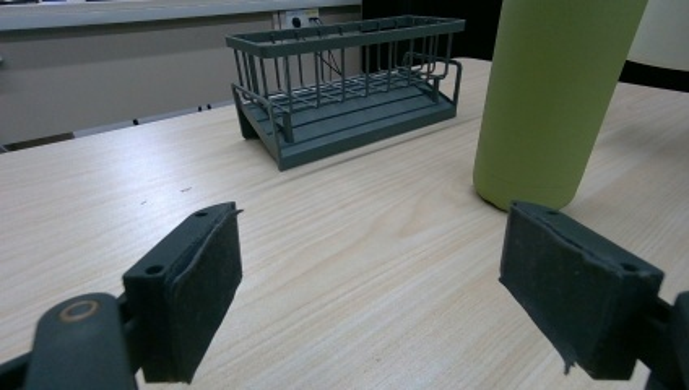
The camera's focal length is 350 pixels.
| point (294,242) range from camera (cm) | 22.6 |
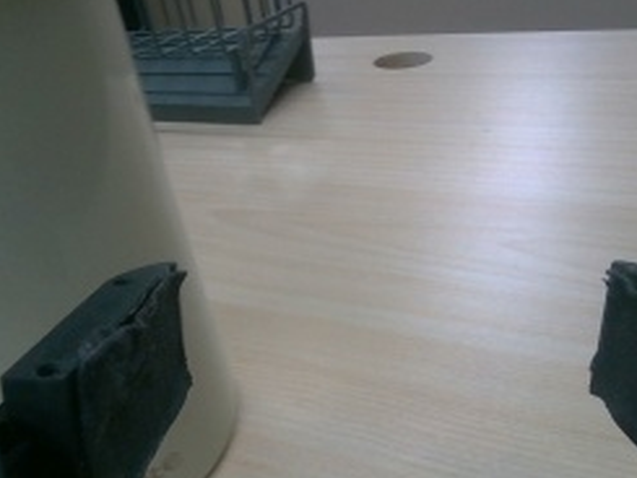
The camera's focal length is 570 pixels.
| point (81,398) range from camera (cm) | 6.3 |
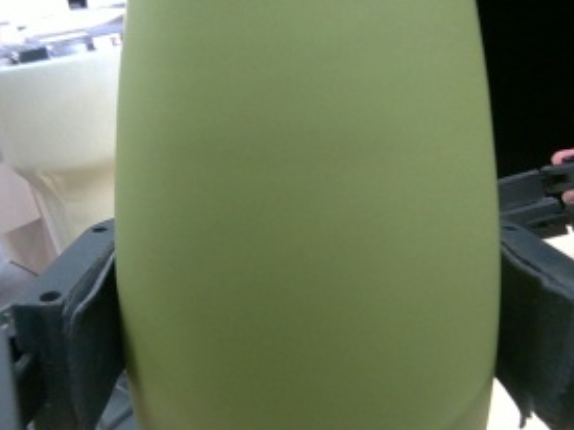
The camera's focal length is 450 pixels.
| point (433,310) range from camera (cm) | 6.5 |
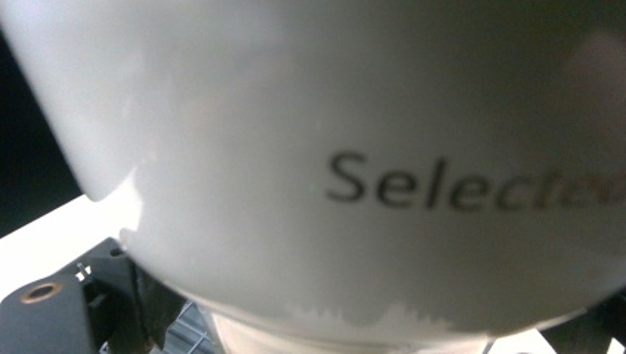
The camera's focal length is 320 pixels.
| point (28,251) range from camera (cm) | 35.1 |
